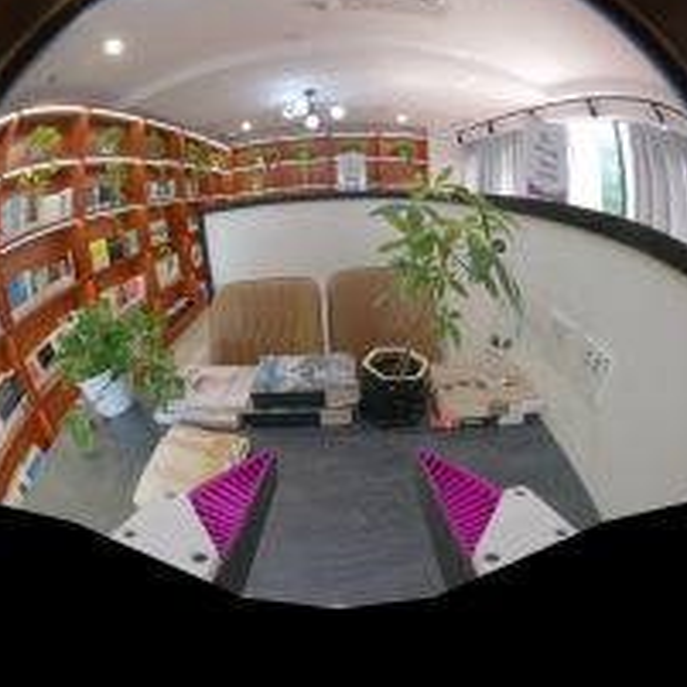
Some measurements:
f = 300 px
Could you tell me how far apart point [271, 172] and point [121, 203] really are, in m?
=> 3.017
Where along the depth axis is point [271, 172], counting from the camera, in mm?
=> 4137
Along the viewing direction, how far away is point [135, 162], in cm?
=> 170.2
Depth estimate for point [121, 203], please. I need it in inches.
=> 65.9
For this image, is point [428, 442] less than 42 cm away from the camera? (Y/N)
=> N
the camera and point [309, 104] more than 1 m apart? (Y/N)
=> Y
